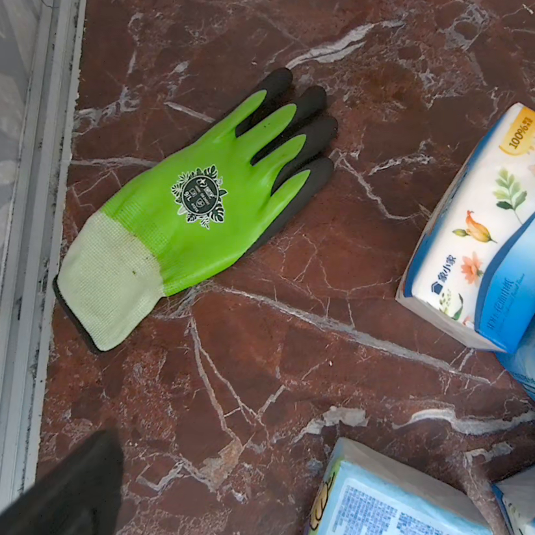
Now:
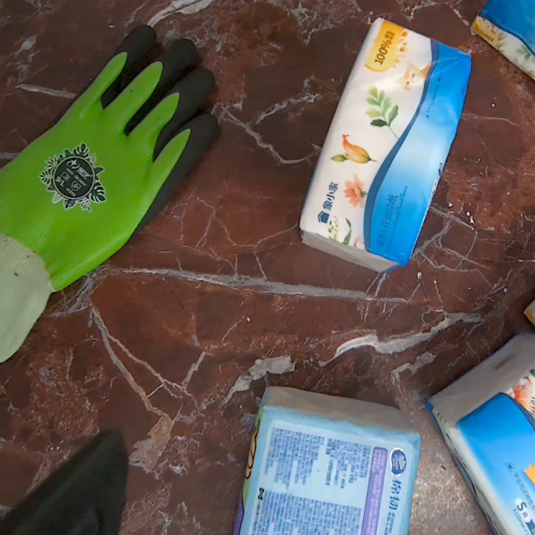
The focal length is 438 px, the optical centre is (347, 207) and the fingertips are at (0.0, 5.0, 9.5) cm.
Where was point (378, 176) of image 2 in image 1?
[496, 258]
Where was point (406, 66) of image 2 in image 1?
out of view
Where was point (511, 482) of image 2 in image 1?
out of view
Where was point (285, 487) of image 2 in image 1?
out of view
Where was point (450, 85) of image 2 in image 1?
out of view
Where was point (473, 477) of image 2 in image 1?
out of view
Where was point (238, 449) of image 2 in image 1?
[299, 493]
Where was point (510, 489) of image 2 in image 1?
out of view
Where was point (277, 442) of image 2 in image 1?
[350, 501]
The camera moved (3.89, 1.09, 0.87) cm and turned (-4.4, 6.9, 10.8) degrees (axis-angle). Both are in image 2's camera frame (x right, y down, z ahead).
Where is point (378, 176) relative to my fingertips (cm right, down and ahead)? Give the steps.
In image 1: (496, 258)
Lens distortion: small
With the camera's turn undone = (496, 258) rotated by (4.4, -6.9, -10.8) degrees = (443, 200)
Disparity in x = 443 - 378 = 65 px
Pixels from centre = 443 - 347 = 96 px
Depth = (focal length · move right - pixels from centre · move ahead) / disparity = (438 · 3.89 - 96 · 0.87) / 65 = (1703.82 - 83.52) / 65 = 1620.3 / 65 = 24.9 cm
Right of the camera ≈ 1.7 cm
Down from the camera ≈ -1.6 cm
From the fingertips = (right, down, depth) - fingertips = (1.7, -1.6, 24.9) - (0.0, 5.0, 9.5) = (1.7, -6.6, 15.4) cm
Would the fingertips close on that exact spot? no
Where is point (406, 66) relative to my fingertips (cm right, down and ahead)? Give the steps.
In image 1: out of view, so can't triangulate
Estimated depth ≈ 26.2 cm
Right of the camera ≈ 3.5 cm
Down from the camera ≈ -7.9 cm
From the fingertips = (right, down, depth) - fingertips = (3.5, -7.9, 26.2) - (0.0, 5.0, 9.5) = (3.5, -12.9, 16.7) cm
Would the fingertips close on that exact spot? no
